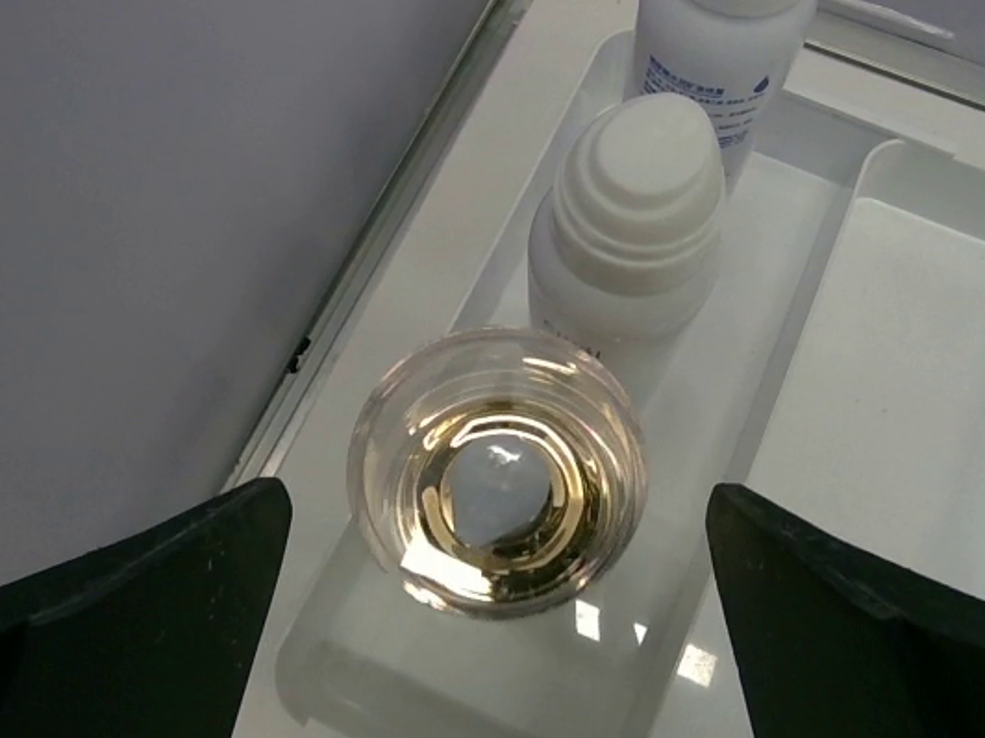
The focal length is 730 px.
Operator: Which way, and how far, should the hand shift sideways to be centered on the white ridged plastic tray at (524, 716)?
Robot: Right 0.006 meters
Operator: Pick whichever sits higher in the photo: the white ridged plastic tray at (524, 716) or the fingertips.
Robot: The fingertips
